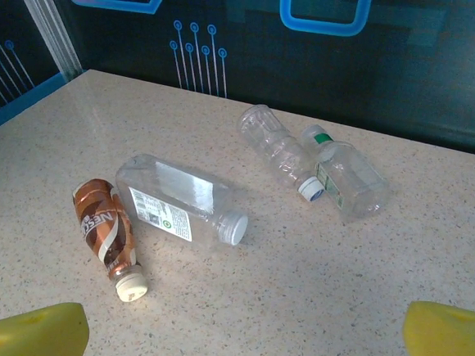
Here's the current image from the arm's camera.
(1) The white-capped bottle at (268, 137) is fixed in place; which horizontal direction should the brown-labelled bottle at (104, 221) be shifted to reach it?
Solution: right
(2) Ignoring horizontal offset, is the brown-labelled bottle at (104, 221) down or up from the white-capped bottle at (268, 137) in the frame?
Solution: down
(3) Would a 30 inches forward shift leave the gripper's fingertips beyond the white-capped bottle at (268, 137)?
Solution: yes
